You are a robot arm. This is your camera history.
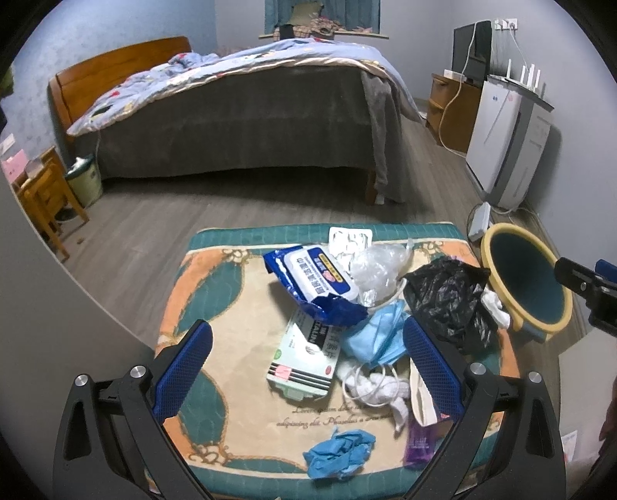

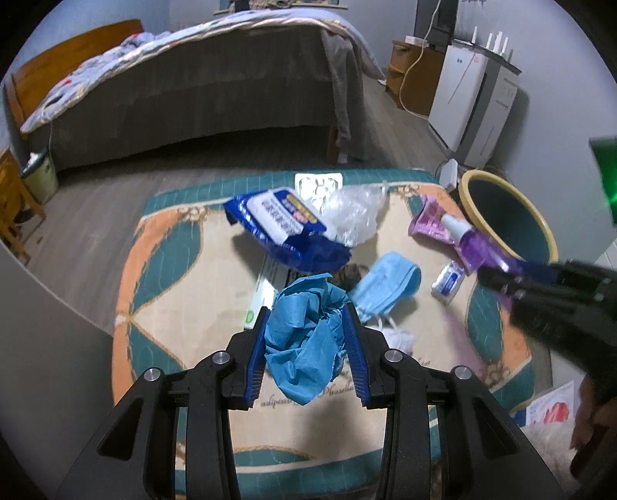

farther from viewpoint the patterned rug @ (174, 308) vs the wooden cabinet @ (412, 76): the wooden cabinet
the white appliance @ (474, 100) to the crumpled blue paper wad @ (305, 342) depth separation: 56.4 cm
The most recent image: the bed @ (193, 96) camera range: 58.7 cm
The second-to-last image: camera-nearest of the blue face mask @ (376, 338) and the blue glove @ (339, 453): the blue glove
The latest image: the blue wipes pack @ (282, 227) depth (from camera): 23.1 cm
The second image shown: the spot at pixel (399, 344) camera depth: 19.1 cm
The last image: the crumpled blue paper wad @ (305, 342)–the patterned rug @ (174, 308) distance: 20.5 cm
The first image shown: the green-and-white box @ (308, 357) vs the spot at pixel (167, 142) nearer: the green-and-white box @ (308, 357)
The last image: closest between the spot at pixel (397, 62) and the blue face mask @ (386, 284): the blue face mask @ (386, 284)
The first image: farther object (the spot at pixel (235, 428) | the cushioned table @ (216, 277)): the cushioned table @ (216, 277)
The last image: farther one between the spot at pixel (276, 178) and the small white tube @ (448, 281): the spot at pixel (276, 178)
